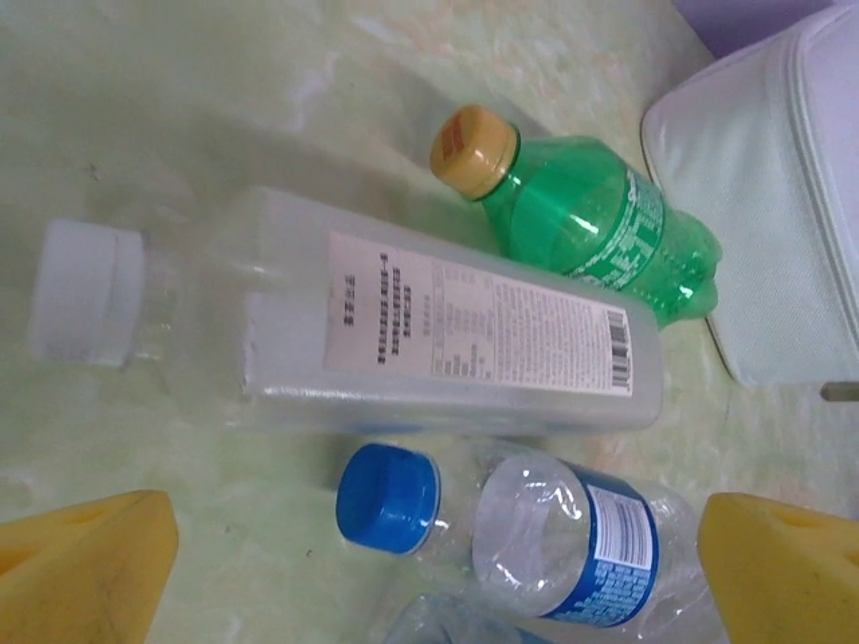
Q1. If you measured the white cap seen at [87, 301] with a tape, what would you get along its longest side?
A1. About 1.1 in, I think.

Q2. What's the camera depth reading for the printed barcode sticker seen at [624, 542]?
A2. Approximately 7.0 in.

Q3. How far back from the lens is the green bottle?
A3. About 7.8 in.

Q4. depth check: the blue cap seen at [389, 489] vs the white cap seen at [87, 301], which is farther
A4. The blue cap is deeper.

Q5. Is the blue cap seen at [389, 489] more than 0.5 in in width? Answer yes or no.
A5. Yes

